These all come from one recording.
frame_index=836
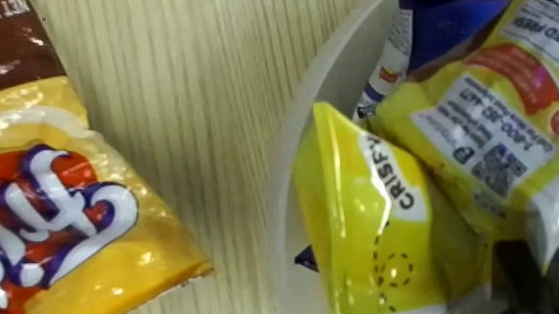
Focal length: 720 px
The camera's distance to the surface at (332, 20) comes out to 30.5 centimeters.
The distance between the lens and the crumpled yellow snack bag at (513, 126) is 15.6 centimeters.
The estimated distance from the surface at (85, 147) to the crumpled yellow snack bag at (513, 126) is 16.0 centimeters.
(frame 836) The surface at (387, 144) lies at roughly 16.3 centimeters from the camera.
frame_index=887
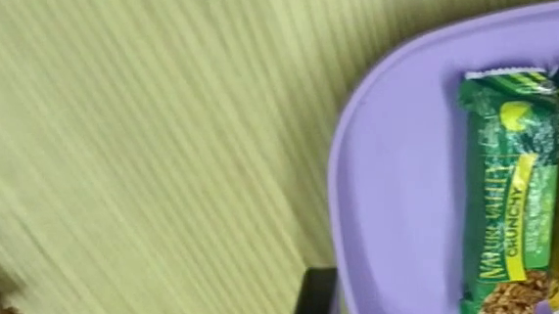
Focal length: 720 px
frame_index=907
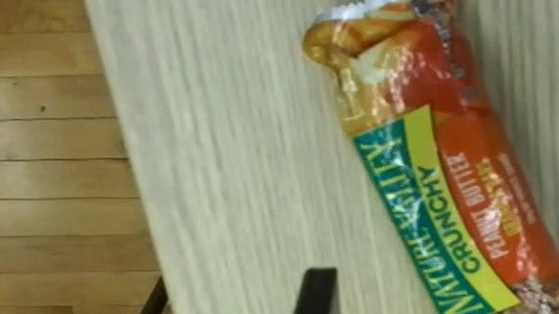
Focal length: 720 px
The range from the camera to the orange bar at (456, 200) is 20.0 centimeters.
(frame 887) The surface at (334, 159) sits 29.2 centimeters from the camera.
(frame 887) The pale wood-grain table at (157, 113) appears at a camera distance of 30.4 centimeters.
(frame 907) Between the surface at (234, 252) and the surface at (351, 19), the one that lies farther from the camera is the surface at (234, 252).
